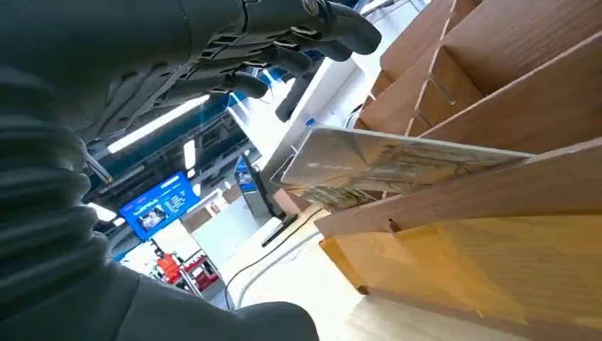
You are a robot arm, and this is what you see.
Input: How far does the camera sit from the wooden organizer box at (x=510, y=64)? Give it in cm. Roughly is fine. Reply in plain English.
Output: 15 cm from the camera.
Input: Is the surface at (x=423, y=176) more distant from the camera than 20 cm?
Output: Nope.
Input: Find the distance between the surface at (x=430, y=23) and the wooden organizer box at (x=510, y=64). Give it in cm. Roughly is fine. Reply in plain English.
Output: It's about 9 cm.
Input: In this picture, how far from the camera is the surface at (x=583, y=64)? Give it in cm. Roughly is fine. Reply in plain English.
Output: Around 8 cm.
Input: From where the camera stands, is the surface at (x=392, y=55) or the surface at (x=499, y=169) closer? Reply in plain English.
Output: I'd say the surface at (x=499, y=169).
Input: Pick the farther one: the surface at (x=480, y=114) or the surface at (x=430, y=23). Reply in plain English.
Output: That's the surface at (x=430, y=23).
